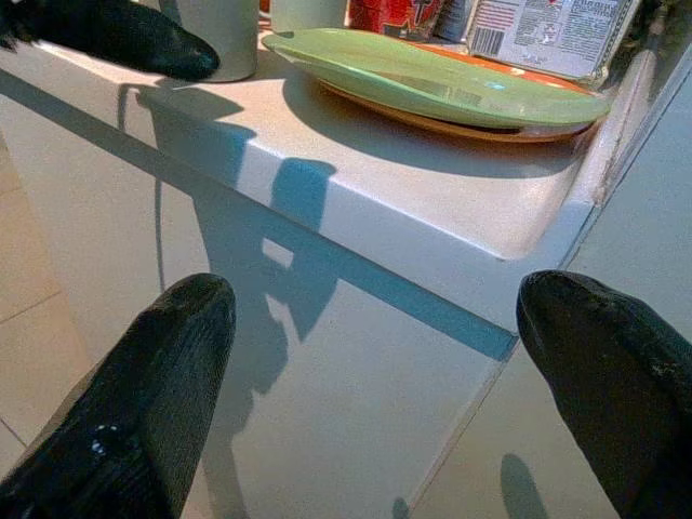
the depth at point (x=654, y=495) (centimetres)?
Point (x=654, y=495) sits about 6.4 centimetres away.
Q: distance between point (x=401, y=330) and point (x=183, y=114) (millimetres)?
Roughly 171 millimetres in a straight line.
